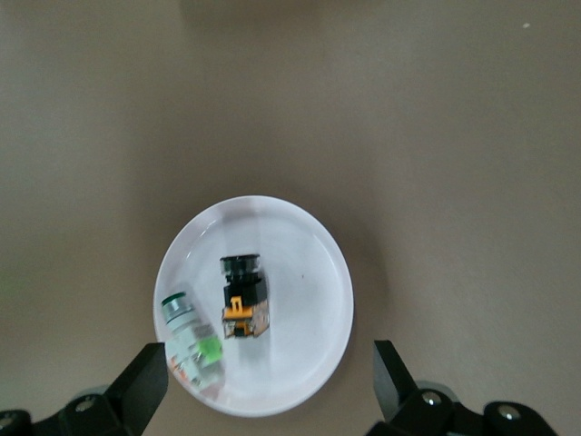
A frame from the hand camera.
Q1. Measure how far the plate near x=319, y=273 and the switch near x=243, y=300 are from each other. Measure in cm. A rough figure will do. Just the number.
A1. 7

